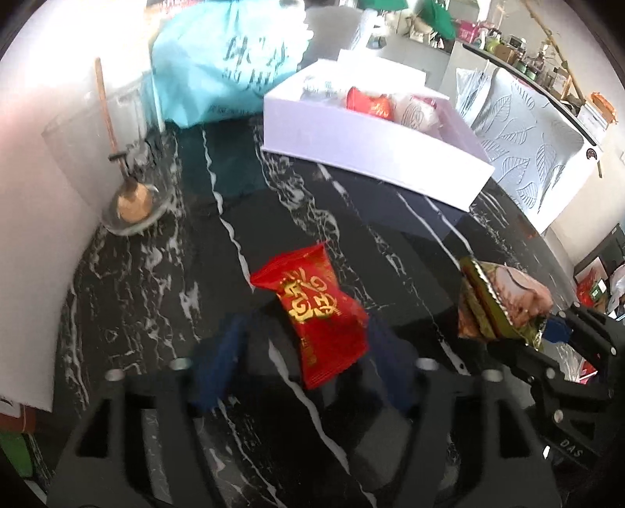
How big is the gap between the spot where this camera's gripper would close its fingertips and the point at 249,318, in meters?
0.033

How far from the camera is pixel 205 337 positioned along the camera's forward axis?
12.5cm

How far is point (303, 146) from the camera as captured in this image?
0.211m

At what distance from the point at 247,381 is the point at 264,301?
0.050m

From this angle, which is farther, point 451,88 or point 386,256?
point 451,88

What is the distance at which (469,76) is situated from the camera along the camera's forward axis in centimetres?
91.2

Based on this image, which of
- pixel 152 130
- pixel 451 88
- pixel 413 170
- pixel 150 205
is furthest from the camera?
pixel 451 88

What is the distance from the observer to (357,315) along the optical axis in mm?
125

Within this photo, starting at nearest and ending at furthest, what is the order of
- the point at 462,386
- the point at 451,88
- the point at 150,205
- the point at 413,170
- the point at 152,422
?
the point at 462,386
the point at 152,422
the point at 150,205
the point at 413,170
the point at 451,88

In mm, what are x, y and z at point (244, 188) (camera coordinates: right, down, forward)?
(-51, -53, 195)

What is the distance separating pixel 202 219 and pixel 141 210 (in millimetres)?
51

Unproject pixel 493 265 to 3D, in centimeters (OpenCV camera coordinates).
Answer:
(9.4, 0.7, 9.2)

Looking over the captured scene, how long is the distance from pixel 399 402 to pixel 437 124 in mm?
326

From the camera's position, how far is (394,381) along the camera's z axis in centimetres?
7.8

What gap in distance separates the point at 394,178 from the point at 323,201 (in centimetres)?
7.7

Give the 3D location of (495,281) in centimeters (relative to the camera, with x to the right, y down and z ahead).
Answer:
(9.1, 1.5, 8.7)

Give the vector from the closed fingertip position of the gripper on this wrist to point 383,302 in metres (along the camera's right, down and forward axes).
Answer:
(0.051, -0.001, 0.017)

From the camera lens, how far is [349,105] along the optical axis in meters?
0.234

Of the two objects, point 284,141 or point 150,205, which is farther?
point 284,141

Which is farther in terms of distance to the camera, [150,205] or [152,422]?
[150,205]

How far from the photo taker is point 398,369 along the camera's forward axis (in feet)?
0.253

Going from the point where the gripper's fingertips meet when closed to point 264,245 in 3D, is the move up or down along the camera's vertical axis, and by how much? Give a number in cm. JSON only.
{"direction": "up", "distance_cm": 3.8}

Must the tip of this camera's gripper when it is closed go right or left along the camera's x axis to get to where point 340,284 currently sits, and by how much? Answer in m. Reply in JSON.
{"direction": "right", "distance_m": 0.023}

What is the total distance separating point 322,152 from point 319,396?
19.7 cm

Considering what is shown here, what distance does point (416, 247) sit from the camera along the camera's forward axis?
0.176 meters

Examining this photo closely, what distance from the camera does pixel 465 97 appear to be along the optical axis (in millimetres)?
1046

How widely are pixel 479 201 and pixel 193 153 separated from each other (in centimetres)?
32.9
